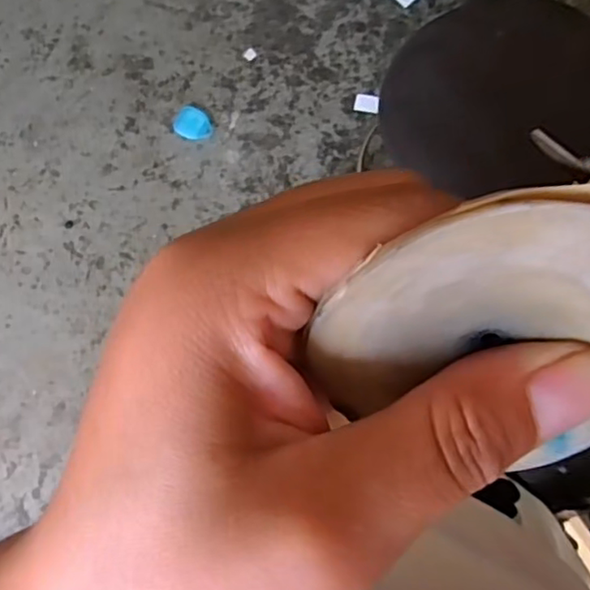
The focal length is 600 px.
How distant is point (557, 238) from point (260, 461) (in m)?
0.057

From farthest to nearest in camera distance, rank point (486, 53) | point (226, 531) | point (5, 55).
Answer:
point (5, 55) → point (486, 53) → point (226, 531)

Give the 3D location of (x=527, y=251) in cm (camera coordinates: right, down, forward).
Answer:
(3.4, -0.7, 9.9)

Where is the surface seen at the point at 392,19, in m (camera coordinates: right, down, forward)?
(0.200, -0.606, 1.375)

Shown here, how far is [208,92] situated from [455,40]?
24.70 inches

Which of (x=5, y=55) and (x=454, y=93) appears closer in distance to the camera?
(x=454, y=93)

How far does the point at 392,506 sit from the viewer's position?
0.319 ft

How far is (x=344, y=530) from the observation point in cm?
9.4

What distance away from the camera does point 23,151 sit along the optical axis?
1303 millimetres

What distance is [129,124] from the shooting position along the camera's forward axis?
1323 millimetres

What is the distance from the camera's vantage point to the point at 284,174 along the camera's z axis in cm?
133.2

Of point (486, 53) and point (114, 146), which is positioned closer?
point (486, 53)

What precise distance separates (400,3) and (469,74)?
1.966 feet

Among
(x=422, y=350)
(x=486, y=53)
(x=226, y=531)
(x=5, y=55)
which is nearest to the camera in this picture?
(x=226, y=531)

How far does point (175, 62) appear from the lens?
134.5 cm

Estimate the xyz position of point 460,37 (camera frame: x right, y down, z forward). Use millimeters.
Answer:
(218, -355, 880)

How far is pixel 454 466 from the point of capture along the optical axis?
10.2 centimetres

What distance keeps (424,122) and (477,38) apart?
125 millimetres

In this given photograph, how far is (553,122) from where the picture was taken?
877 mm

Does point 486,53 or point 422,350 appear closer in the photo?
point 422,350

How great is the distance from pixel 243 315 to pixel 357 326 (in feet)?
0.072

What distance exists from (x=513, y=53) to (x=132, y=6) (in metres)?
0.892

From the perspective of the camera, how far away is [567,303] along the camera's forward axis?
0.107 m
